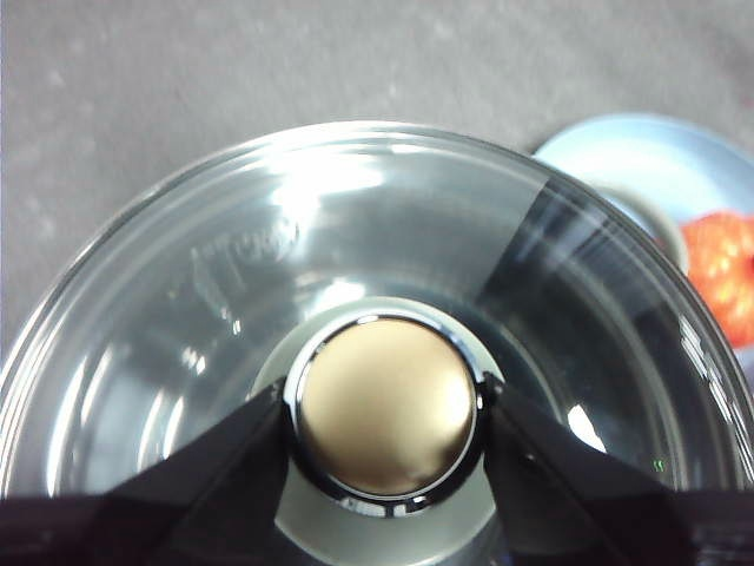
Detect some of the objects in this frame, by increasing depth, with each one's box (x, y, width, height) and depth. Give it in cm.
red tomato: [682, 211, 72, 136], 30.0 cm
light blue plate: [535, 113, 219, 274], 38.1 cm

